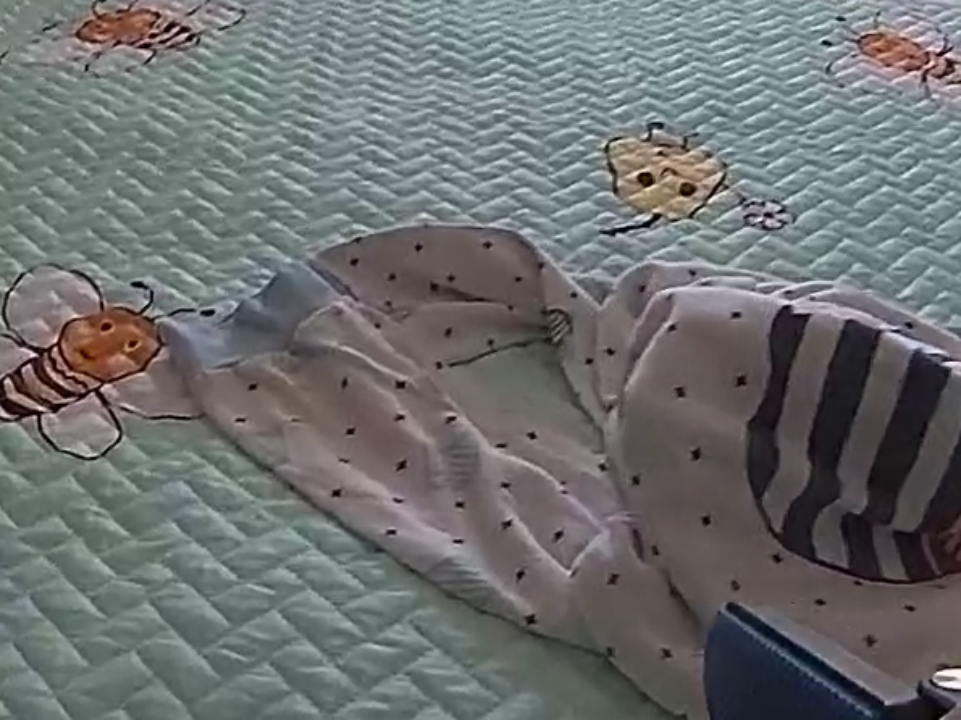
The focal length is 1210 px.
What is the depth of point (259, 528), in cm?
43.6
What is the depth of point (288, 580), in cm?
41.1
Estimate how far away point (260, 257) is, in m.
0.595
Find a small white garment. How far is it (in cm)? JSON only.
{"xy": [675, 443], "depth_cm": 36.9}
